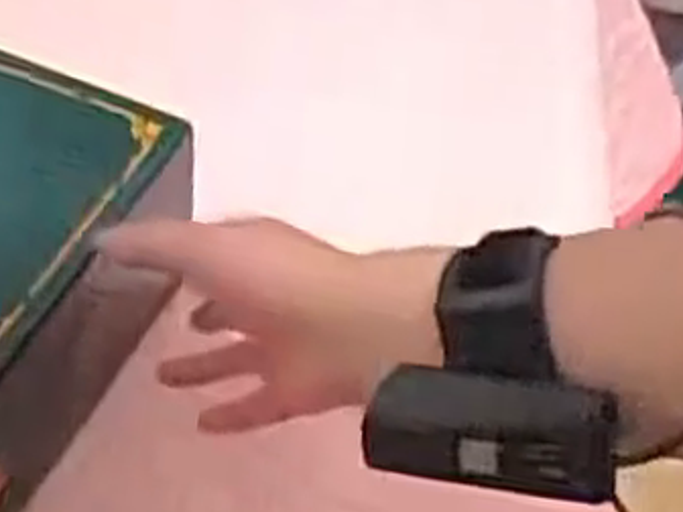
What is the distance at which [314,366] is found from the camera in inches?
19.25

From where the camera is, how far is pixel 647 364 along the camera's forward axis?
421mm

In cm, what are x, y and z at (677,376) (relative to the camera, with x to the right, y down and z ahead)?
(9.8, 3.5, 41.4)

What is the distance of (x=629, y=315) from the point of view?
43.1 cm

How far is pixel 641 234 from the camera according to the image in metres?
0.435

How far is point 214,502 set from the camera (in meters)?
0.607

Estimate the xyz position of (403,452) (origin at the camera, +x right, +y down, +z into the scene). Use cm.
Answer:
(1.8, 5.8, 41.5)

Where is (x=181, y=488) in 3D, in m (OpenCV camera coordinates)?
(-0.070, 0.102, 0.609)

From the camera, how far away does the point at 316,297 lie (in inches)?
18.96

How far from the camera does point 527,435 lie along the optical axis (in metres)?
0.405

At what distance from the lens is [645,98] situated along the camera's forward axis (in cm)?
103.9

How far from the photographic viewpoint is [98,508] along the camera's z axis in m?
0.603

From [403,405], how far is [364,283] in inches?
2.87
